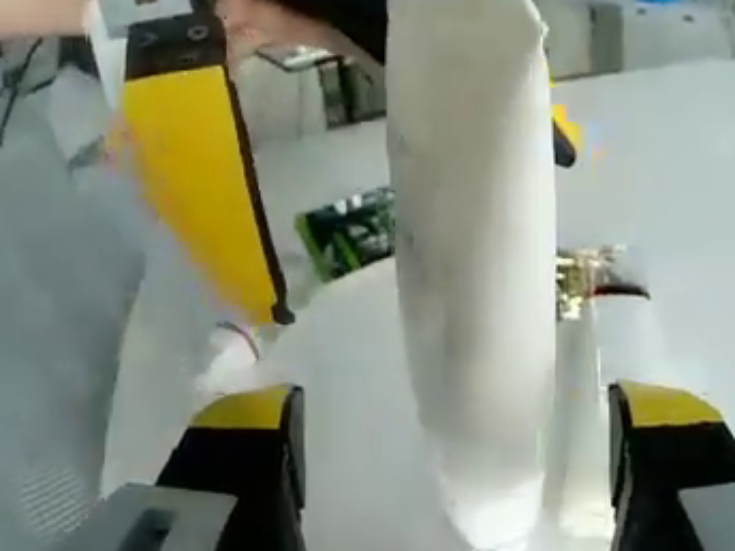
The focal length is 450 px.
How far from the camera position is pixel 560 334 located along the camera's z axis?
0.807 ft

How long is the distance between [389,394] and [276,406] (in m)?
0.142

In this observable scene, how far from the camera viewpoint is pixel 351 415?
23.2 centimetres

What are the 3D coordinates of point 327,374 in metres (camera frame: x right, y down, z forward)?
(-0.024, 0.058, 0.259)

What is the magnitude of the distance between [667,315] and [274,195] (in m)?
0.395

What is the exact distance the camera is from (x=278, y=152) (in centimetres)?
60.1

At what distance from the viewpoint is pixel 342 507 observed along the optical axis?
0.619ft

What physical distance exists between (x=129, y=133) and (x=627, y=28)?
3107 millimetres

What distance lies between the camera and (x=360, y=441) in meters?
0.217

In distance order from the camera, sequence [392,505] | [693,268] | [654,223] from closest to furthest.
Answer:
[392,505]
[693,268]
[654,223]

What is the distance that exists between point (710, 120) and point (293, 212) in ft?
1.783

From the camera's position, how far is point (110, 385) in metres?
0.278

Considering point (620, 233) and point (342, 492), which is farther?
point (620, 233)

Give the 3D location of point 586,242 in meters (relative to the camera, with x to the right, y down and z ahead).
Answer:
(0.161, -0.021, 0.308)

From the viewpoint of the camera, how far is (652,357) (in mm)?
168

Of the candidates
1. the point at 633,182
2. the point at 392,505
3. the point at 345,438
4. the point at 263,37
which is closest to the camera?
the point at 263,37

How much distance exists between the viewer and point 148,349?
0.303 meters

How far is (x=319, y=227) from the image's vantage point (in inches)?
15.73

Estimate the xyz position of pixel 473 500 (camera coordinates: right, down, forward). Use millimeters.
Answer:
(26, 66, 116)

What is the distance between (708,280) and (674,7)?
2677mm

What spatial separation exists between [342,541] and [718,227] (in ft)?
1.117

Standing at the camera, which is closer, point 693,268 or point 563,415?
point 563,415

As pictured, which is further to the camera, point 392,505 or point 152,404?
point 152,404
